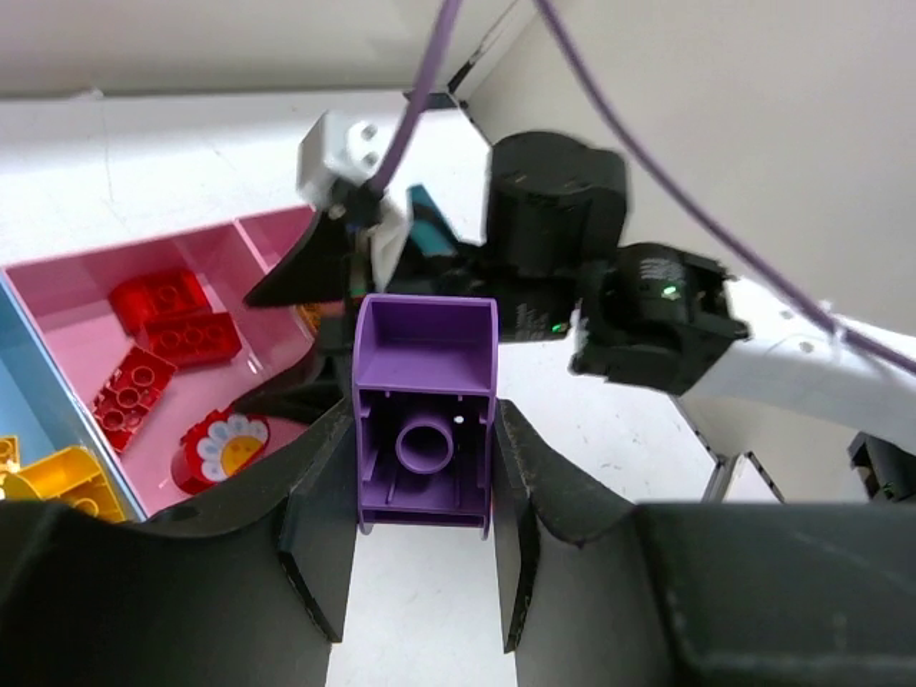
the purple lego located at (424, 351) is the destination; in depth from the camera, the red lego located at (138, 379) goes closer
The red lego located at (138, 379), compared to the purple lego located at (424, 351), appears on the left side in the image.
